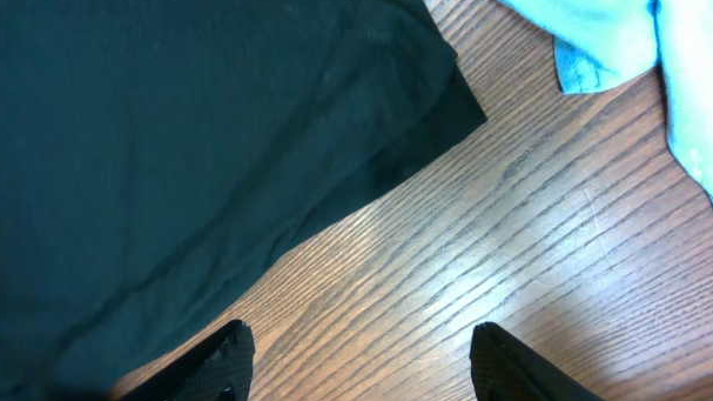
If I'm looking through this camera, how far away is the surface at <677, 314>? Approximately 21.2 centimetres.
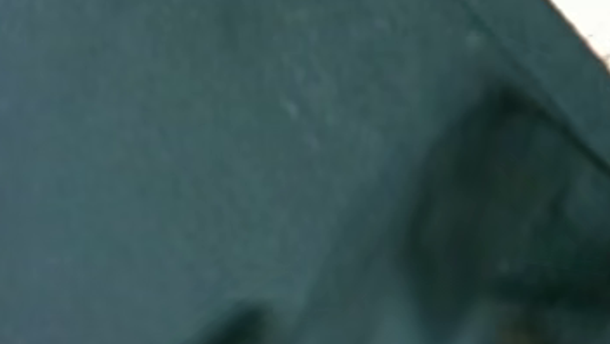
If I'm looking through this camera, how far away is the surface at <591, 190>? Approximately 14.8 centimetres.
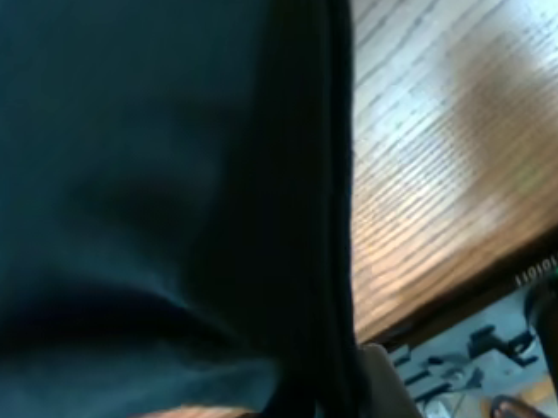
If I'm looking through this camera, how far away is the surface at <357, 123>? Approximately 24.5 centimetres.
